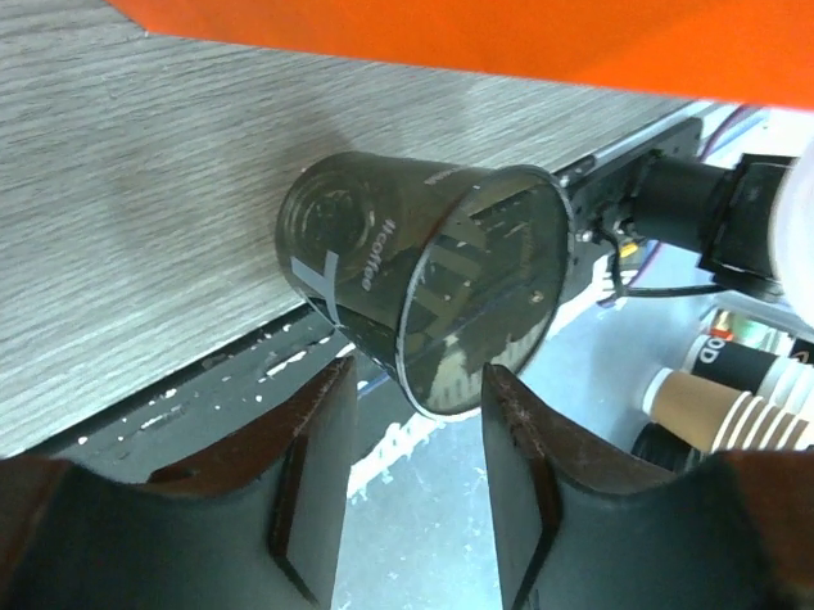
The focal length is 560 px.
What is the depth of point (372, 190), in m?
0.181
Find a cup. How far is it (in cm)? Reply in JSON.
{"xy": [424, 247], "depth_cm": 15.3}
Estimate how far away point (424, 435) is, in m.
0.353
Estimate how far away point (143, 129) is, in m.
0.175
